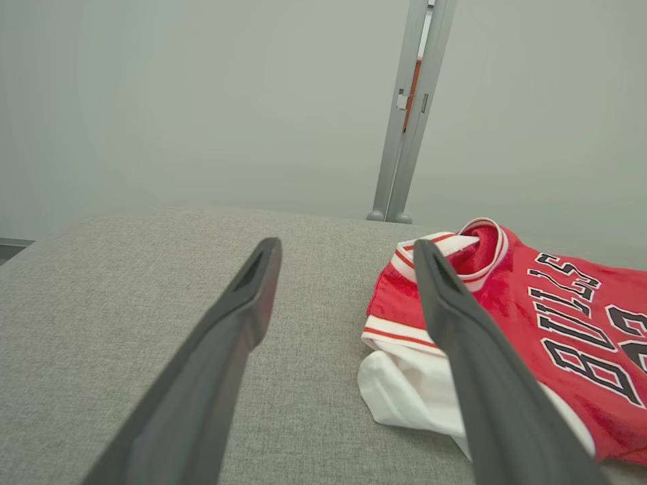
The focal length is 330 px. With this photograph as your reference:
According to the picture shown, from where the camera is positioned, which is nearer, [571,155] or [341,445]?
[341,445]

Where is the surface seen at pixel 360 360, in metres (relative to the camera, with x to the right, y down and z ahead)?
(0.027, 0.084, 0.237)

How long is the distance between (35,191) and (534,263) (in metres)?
0.968

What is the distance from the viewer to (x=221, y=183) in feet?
2.390

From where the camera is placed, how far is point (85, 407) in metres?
0.197

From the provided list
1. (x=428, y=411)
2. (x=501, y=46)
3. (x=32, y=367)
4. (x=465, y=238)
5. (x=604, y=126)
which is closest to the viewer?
(x=428, y=411)

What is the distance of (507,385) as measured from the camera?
6.0 centimetres

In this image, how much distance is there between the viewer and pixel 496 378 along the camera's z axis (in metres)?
0.062

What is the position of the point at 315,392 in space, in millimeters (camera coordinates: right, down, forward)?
(-5, 96, 214)

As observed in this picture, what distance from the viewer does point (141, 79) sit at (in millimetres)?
622

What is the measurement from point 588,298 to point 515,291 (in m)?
0.080

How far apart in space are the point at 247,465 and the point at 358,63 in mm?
629

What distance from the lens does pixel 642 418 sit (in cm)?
18.2

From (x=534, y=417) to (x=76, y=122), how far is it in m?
0.858

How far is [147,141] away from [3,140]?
0.312 meters

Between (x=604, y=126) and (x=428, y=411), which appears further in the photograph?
(x=604, y=126)

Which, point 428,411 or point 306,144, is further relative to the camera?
point 306,144

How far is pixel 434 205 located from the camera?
0.743 meters

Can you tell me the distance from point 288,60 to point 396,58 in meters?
0.202

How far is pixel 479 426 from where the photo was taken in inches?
2.41

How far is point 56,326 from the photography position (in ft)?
0.811

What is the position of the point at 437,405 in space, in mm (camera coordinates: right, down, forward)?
(65, 94, 188)

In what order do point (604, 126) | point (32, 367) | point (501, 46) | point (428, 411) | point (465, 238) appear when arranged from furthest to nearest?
point (604, 126) → point (501, 46) → point (465, 238) → point (32, 367) → point (428, 411)
